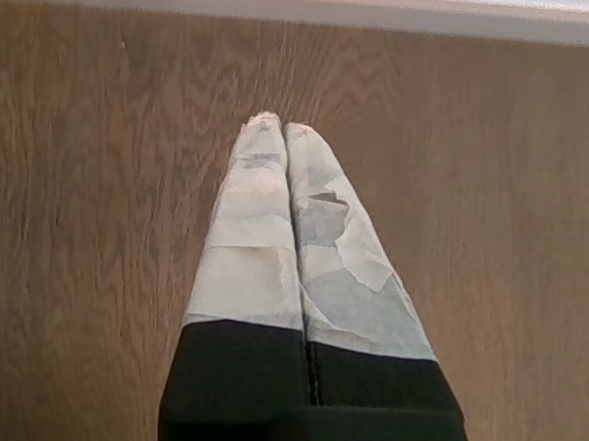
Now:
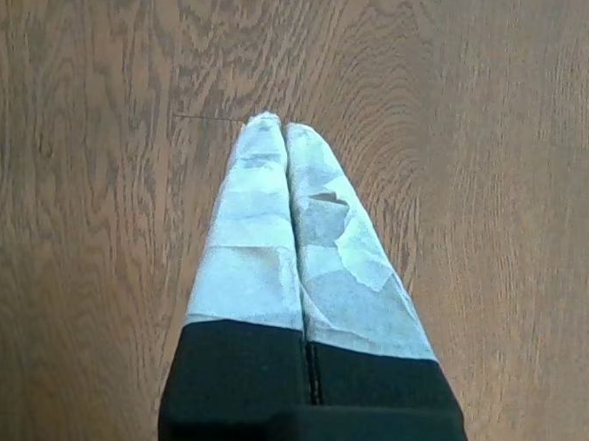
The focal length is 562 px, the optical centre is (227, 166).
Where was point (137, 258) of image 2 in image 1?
[141, 321]
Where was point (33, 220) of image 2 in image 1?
[47, 285]
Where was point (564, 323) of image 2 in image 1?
[544, 383]
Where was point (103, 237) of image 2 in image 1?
[110, 301]
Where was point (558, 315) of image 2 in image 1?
[538, 375]
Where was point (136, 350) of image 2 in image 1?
[137, 412]
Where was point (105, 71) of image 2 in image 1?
[117, 153]
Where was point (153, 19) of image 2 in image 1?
[160, 109]
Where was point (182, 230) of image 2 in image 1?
[183, 294]
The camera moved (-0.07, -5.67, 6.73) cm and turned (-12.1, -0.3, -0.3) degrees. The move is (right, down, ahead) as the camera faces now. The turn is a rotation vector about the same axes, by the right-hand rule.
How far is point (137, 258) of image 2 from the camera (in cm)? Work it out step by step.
Match in image 1: (141, 321)
Lens distortion: small
Without the rotation = (141, 321) rotated by (12.1, 0.3, 0.3) degrees = (146, 198)
Shift in y = 198 − 258 = -60 px
Pixels from centre = 198 − 166 = 32 px
Depth = (focal length × move down − pixels from centre × move ahead) ÷ shift = (562 × (-5.67) − 32 × 6.73) ÷ (-60) = (-3186.54 − 215.36) ÷ (-60) = -3401.9 ÷ (-60) = 56.7 cm
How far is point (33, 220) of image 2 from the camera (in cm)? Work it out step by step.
Match in image 1: (47, 285)
Lens distortion: small
Without the rotation = (47, 285) rotated by (12.1, 0.3, 0.3) degrees = (54, 164)
Shift in y = 164 − 220 = -56 px
Pixels from centre = 164 − 166 = -2 px
Depth = (focal length × move down − pixels from centre × move ahead) ÷ shift = (562 × (-5.67) − (-2) × 6.73) ÷ (-56) = (-3186.54 − (-13.46)) ÷ (-56) = -3173.08 ÷ (-56) = 56.7 cm
